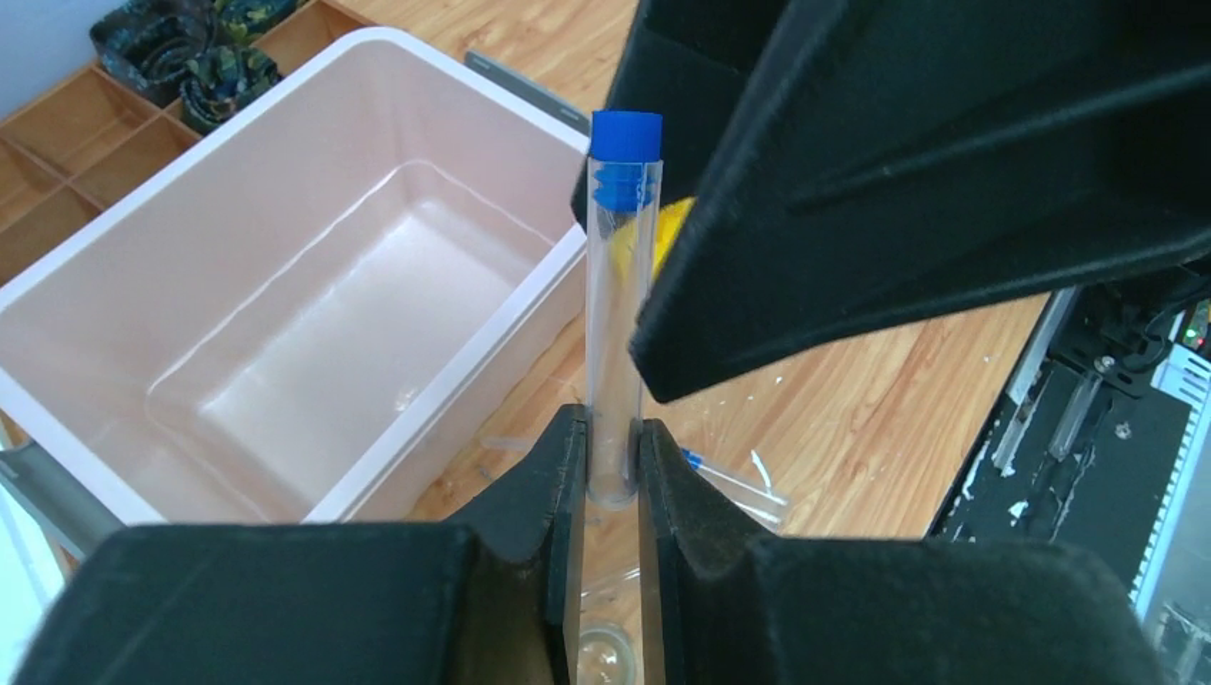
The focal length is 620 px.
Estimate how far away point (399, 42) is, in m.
0.38
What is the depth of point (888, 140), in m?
0.07
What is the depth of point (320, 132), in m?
0.39
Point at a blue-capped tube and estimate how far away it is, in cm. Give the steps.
Pixel: (620, 314)
Edge pixels: (617, 508), (626, 112)
Apparent span = √((626 - 617)² + (508 - 112)²) = 396 px
Real span ≈ 7.9 cm
Depth = focal length × real span / apparent span = 620 × 7.9 / 396 = 12.4 cm
